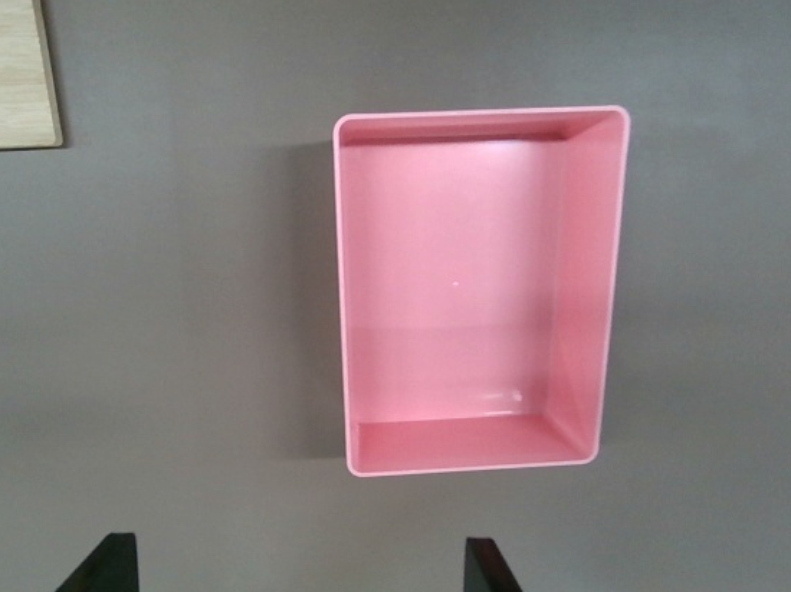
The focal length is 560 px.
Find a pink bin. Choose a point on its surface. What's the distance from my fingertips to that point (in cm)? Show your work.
Where the fingertips would meet: pixel (306, 548), depth ≈ 16.4 cm
Pink bin: pixel (478, 217), depth ≈ 56.4 cm
Ahead = object depth − fingertip depth = 56.4 − 16.4 = 40.0 cm
Right of the fingertips ≈ 14.8 cm
Down from the fingertips ≈ -19.0 cm
Straight-line distance = √(ahead² + right² + down²) = √(40.0² + 14.8² + (-19.0)²) = 46.7 cm
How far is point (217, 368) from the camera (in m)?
0.597
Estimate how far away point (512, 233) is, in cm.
57.0
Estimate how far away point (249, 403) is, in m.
0.609
